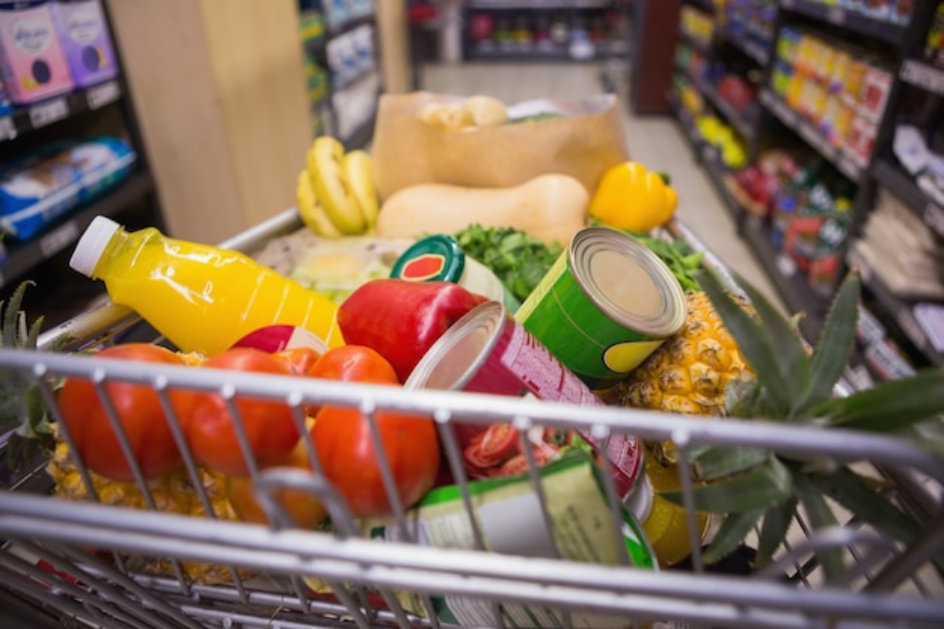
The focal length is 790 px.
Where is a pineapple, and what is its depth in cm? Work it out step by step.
Position in the image: (163, 501)
Opposite edges: (49, 460), (251, 575)
Size in the image = √((251 - 49)² + (575 - 460)²) = 232 px
Real size ≈ 11.8 cm
Depth = focal length × real size / size in the image = 790 × 11.8 / 232 = 40.2 cm
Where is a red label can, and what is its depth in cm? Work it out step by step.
Position in the image: (514, 374)
Opposite edges: (442, 335), (641, 456)
Size in the image = √((641 - 442)² + (456 - 335)²) = 233 px
Real size ≈ 11.8 cm
Depth = focal length × real size / size in the image = 790 × 11.8 / 233 = 40.0 cm
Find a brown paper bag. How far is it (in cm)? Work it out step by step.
Position in the image: (495, 144)
Opposite edges: (371, 150), (625, 138)
Size in the image = √((625 - 371)² + (150 - 138)²) = 254 px
Real size ≈ 23.7 cm
Depth = focal length × real size / size in the image = 790 × 23.7 / 254 = 73.7 cm
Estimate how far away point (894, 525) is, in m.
0.35
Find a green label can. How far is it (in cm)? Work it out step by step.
Position in the image: (605, 306)
Opposite edges: (549, 349), (662, 261)
Size in the image = √((662 - 549)² + (349 - 261)²) = 143 px
Real size ≈ 8.2 cm
Depth = focal length × real size / size in the image = 790 × 8.2 / 143 = 45.3 cm
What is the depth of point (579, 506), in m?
0.35
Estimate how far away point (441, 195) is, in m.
0.74
